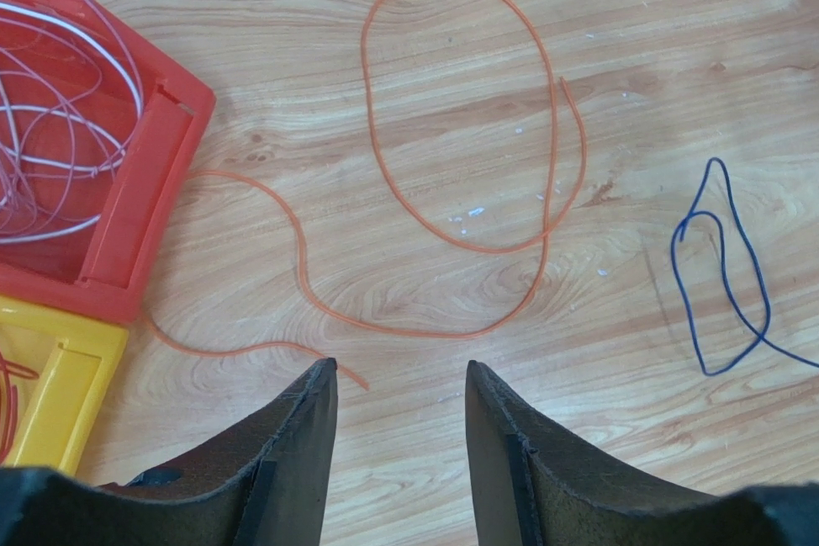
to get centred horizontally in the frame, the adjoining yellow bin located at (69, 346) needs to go right.
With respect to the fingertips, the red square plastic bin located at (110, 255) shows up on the left side of the frame.
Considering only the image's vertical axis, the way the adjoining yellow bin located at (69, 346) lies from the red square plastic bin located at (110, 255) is down.
